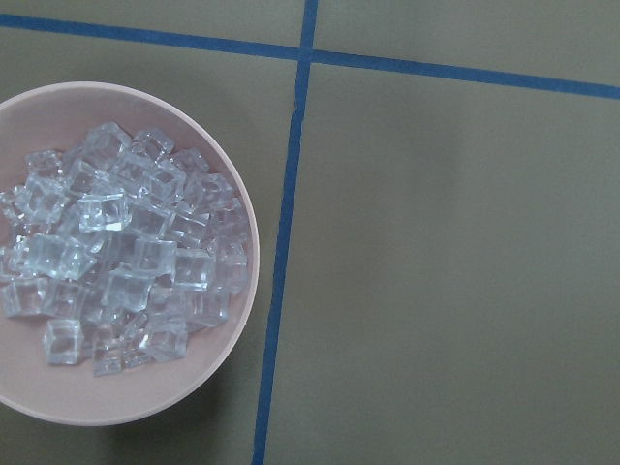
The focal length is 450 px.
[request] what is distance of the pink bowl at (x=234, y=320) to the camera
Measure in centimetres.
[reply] 29.4 centimetres
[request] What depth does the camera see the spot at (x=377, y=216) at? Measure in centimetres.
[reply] 36.1 centimetres
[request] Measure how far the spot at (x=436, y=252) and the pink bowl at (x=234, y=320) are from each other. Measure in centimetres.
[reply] 17.1 centimetres
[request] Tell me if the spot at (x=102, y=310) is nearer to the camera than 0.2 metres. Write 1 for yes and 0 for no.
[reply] 0
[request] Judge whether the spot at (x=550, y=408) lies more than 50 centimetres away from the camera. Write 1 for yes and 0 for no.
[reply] 0
